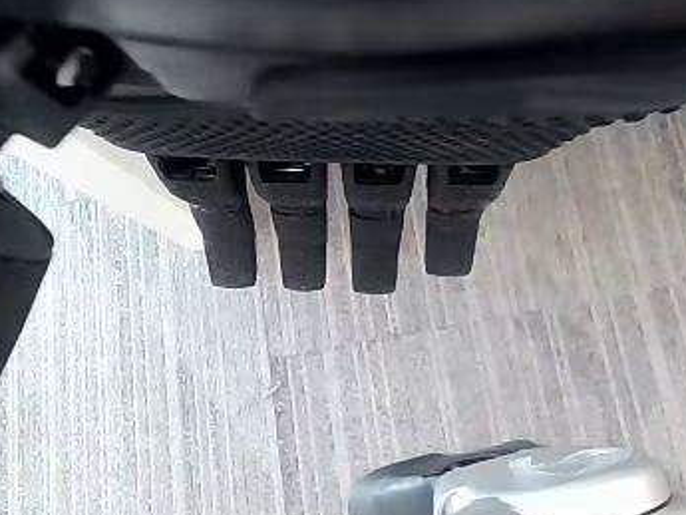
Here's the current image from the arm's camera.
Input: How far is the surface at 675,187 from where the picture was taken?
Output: Depth: 0.628 metres.
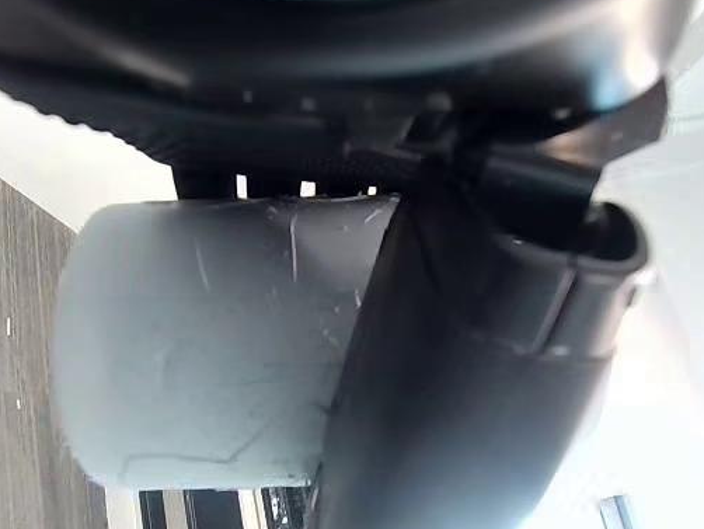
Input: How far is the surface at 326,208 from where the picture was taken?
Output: Depth: 0.095 metres.
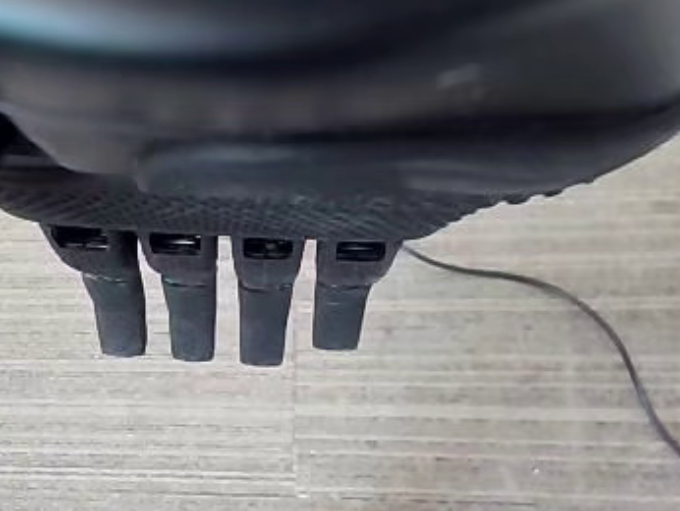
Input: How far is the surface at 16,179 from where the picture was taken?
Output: Depth: 0.079 metres.
